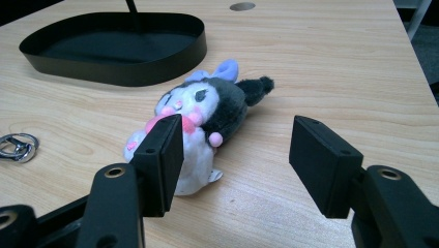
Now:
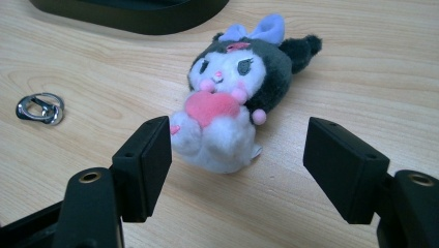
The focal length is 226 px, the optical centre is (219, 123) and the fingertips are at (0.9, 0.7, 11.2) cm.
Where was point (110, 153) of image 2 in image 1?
[74, 186]
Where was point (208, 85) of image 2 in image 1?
[168, 110]
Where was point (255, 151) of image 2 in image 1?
[214, 175]
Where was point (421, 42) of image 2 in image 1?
[361, 85]
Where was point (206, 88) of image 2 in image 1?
[166, 113]
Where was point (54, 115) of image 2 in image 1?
[25, 152]
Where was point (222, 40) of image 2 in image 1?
[186, 81]
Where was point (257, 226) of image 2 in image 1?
out of view
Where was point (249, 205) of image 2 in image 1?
[207, 230]
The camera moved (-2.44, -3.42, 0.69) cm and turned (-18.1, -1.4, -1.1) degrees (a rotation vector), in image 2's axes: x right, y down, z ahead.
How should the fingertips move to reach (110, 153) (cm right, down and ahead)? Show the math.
Match in image 1: (74, 186)
Lens distortion: small
Without the rotation = (74, 186) rotated by (18.1, 1.4, 1.1) degrees = (86, 110)
Parallax in y = 110 - 153 = -43 px
Pixels from centre = 110 - 123 = -13 px
Depth = (focal length × move down - pixels from centre × move ahead) / parallax = (226 × (-3.42) - (-13) × 0.69) / (-43) = (-772.92 - (-8.97)) / (-43) = -763.95 / (-43) = 17.8 cm
Right of the camera = (x - centre x) × depth / focal length = (110 - 219) × 17.8 / 226 = -8.6 cm
Down from the camera = (y - centre y) × depth / focal length = (153 - 123) × 17.8 / 226 = 2.4 cm
Offset = (right, down, depth) - fingertips = (-8.6, 2.4, 17.8) - (0.9, 0.7, 11.2) = (-9.5, 1.7, 6.6) cm
Between the fingers? no
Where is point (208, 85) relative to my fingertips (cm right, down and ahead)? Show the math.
Match in image 1: (168, 110)
Lens distortion: small
Without the rotation = (168, 110) rotated by (18.1, 1.4, 1.1) degrees = (171, 34)
Parallax in y = 34 - 85 = -51 px
Pixels from centre = 34 - 123 = -89 px
Depth = (focal length × move down - pixels from centre × move ahead) / parallax = (226 × (-3.42) - (-89) × 0.69) / (-51) = (-772.92 - (-61.41)) / (-51) = -711.51 / (-51) = 14.0 cm
Right of the camera = (x - centre x) × depth / focal length = (208 - 219) × 14.0 / 226 = -0.7 cm
Down from the camera = (y - centre y) × depth / focal length = (85 - 123) × 14.0 / 226 = -2.4 cm
Offset = (right, down, depth) - fingertips = (-0.7, -2.4, 14.0) - (0.9, 0.7, 11.2) = (-1.6, -3.1, 2.8) cm
Between the fingers? no
